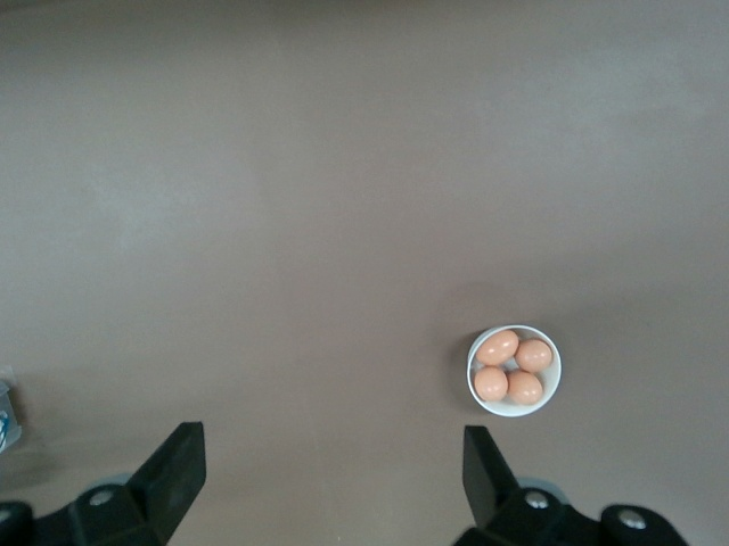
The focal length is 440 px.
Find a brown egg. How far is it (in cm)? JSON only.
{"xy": [525, 387], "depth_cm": 54.1}
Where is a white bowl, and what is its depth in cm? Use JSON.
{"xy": [507, 408], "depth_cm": 56.1}
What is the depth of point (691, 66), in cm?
54.7
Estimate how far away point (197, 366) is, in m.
0.589
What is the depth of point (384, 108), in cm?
54.6
